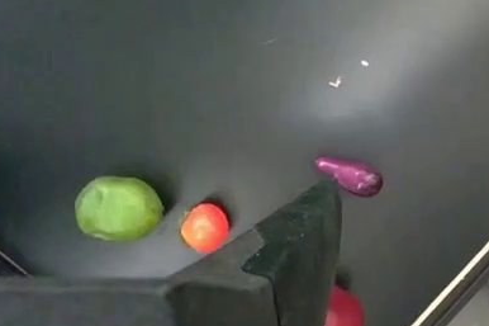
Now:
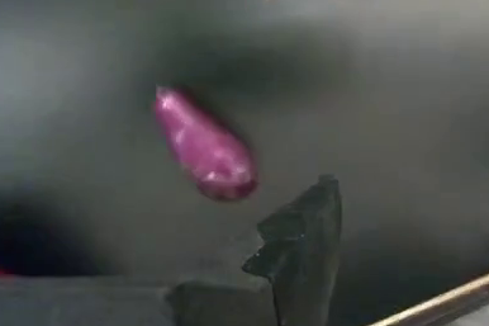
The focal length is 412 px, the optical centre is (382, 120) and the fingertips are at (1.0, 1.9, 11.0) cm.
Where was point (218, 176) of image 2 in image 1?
[362, 184]
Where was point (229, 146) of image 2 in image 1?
[361, 168]
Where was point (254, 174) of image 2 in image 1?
[379, 175]
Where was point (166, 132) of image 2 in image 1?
[329, 176]
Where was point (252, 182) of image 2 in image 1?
[380, 179]
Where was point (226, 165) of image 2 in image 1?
[362, 177]
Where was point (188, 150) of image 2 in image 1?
[342, 179]
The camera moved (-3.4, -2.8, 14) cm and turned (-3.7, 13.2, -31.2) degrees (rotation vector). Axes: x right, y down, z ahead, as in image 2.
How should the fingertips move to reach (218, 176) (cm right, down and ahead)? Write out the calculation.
In image 1: (362, 184)
Lens distortion: small
Without the rotation = (362, 184) rotated by (3.7, -13.2, 31.2) degrees = (244, 114)
Shift in y = 114 - 176 = -62 px
Pixels from centre = 114 - 120 = -6 px
Depth = (focal length * move down - pixels from centre * move ahead) / shift = (412 * (-2.8) - (-6) * 14) / (-62) = (-1153.6 - (-84)) / (-62) = -1069.6 / (-62) = 17.3 cm
Right of the camera = (x - centre x) * depth / focal length = (218 - 382) * 17.3 / 412 = -6.9 cm
Down from the camera = (y - centre y) * depth / focal length = (176 - 120) * 17.3 / 412 = 2.4 cm
From the fingertips = (right, down, depth) - fingertips = (-6.9, 2.4, 17.3) - (1.0, 1.9, 11.0) = (-7.9, 0.5, 6.3) cm
Between the fingers? no
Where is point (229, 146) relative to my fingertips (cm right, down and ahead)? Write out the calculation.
In image 1: (361, 168)
Lens distortion: small
Without the rotation = (361, 168) rotated by (3.7, -13.2, 31.2) degrees = (252, 99)
Shift in y = 99 - 146 = -47 px
Pixels from centre = 99 - 120 = -21 px
Depth = (focal length * move down - pixels from centre * move ahead) / shift = (412 * (-2.8) - (-21) * 14) / (-47) = (-1153.6 - (-294)) / (-47) = -859.6 / (-47) = 18.3 cm
Right of the camera = (x - centre x) * depth / focal length = (229 - 382) * 18.3 / 412 = -6.8 cm
Down from the camera = (y - centre y) * depth / focal length = (146 - 120) * 18.3 / 412 = 1.2 cm
From the fingertips = (right, down, depth) - fingertips = (-6.8, 1.2, 18.3) - (1.0, 1.9, 11.0) = (-7.8, -0.7, 7.3) cm
Between the fingers? no
